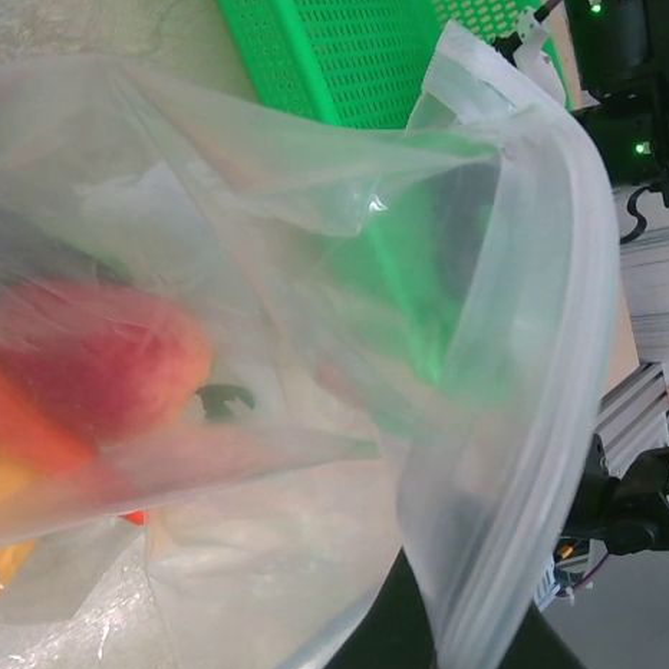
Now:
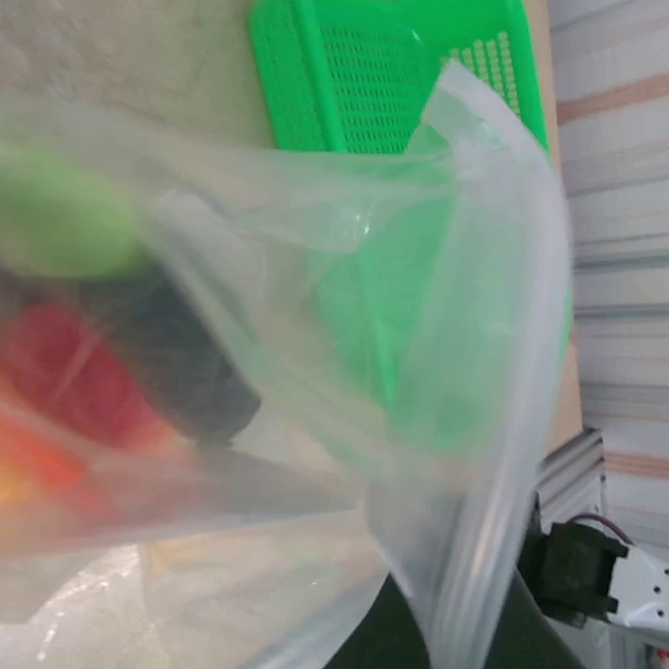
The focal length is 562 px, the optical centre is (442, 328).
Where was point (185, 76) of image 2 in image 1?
[147, 37]
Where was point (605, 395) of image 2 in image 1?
[660, 326]
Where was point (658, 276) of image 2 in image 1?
out of view
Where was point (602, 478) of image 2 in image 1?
[667, 413]
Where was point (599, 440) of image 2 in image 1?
[659, 373]
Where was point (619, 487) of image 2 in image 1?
out of view
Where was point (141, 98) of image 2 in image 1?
[102, 66]
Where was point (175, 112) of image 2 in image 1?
[142, 77]
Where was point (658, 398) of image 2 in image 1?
out of view
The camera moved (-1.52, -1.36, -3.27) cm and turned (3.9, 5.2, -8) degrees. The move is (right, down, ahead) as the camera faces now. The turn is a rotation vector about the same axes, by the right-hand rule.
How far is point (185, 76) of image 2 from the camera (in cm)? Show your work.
Same point in image 1: (147, 37)
Lens distortion: small
Without the rotation = (147, 37) rotated by (-3.9, -5.2, 8) degrees = (133, 29)
Parallax in x = 133 - 185 = -52 px
Pixels from centre = 133 - 442 = -309 px
Depth = (focal length * move right - pixels from centre * move ahead) / parallax = (562 * (-1.52) - (-309) * (-3.27)) / (-52) = (-854.24 - 1010.43) / (-52) = -1864.67 / (-52) = 35.9 cm
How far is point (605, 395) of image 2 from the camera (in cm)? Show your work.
Same point in image 1: (660, 326)
Lens distortion: small
Without the rotation = (660, 326) rotated by (-3.9, -5.2, 8) degrees = (600, 390)
Parallax in x = 600 - 605 = -5 px, too small to triangulate
Depth by eye: about 83.6 cm
